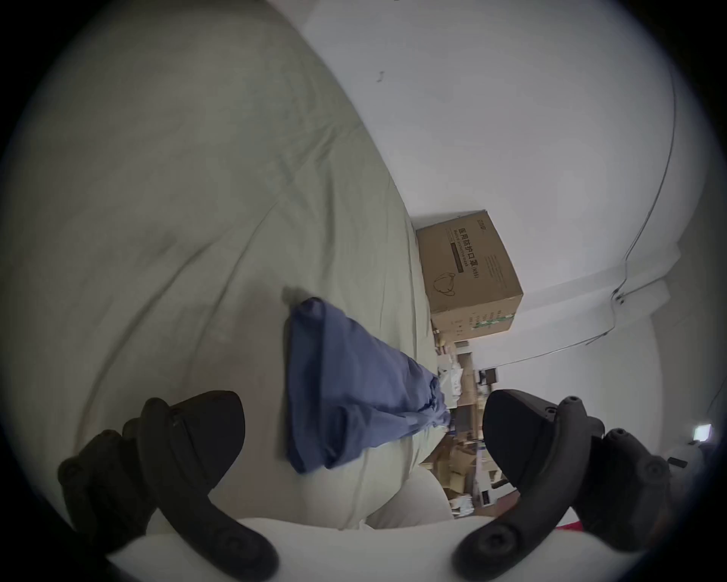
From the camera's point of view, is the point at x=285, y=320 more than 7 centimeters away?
yes
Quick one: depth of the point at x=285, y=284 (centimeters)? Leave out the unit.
16.4
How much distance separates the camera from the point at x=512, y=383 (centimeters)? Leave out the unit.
256.3
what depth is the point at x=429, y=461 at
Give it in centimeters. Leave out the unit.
115.1
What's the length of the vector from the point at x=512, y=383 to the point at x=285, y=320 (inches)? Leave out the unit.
141.4
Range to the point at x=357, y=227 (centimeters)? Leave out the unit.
33.8
